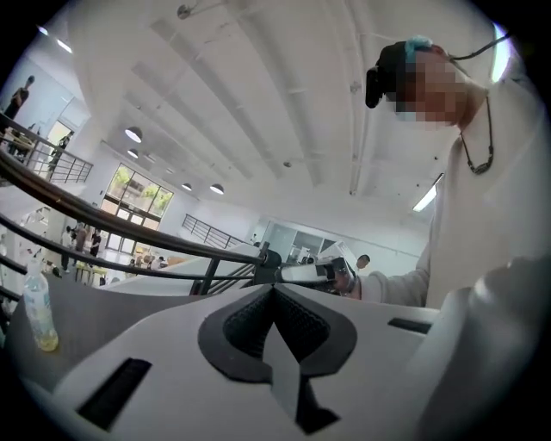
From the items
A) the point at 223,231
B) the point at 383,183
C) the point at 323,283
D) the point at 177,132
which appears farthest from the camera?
the point at 223,231

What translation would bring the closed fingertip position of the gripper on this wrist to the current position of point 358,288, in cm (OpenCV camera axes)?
(17.0, 9.1, 11.1)

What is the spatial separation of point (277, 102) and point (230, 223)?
14.551ft

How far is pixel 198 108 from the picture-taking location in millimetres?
2516

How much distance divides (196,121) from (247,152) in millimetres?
1818

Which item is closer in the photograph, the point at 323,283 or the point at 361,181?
the point at 323,283

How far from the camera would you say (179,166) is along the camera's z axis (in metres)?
5.206

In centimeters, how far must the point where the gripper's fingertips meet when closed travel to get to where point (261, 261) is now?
111.9

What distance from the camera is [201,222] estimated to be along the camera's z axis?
227.38 inches

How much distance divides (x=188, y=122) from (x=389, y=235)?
625.9 centimetres

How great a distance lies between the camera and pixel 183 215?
6.190 meters

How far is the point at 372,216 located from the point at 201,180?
24.210 feet

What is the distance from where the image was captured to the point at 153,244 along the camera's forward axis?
499 mm

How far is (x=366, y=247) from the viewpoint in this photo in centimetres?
282.6

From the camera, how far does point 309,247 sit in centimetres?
493.0

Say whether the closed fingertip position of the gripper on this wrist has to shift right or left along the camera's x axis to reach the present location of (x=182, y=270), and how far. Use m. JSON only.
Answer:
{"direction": "left", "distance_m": 1.674}

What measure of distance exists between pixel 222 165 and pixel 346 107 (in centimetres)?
453.5

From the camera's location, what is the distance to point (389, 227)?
8.553ft

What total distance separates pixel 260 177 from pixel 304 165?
206.2cm

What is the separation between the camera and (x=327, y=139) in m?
2.346

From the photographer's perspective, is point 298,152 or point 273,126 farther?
point 298,152

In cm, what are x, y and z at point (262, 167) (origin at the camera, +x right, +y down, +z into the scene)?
(-37.2, -180.3, 428.5)

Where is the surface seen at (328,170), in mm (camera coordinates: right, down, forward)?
(1478, -1319, 3169)

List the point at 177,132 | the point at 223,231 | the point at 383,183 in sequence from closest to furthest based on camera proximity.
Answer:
the point at 383,183
the point at 177,132
the point at 223,231

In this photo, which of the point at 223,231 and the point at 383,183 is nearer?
the point at 383,183

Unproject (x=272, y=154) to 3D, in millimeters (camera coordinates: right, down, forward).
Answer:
(-12, -1929, 3598)

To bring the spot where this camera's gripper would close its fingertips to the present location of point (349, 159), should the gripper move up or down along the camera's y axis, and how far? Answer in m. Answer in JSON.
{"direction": "up", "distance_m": 1.396}
